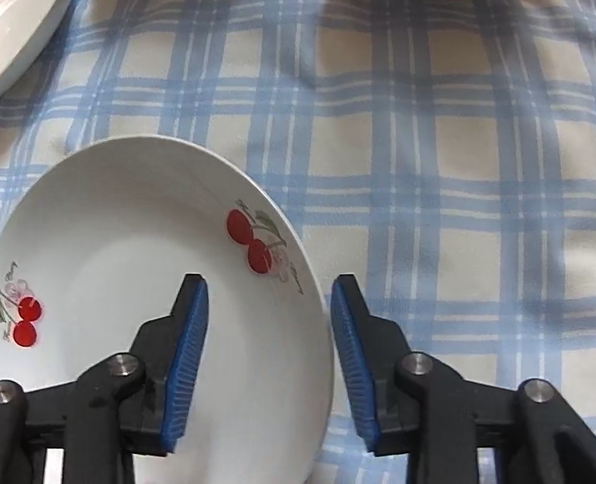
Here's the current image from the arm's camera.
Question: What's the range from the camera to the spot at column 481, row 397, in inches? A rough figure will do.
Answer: Approx. 3in

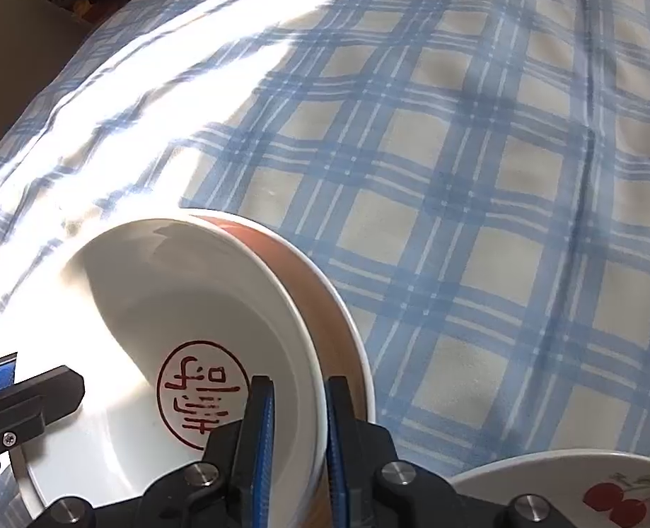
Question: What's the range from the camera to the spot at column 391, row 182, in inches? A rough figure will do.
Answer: Approx. 8in

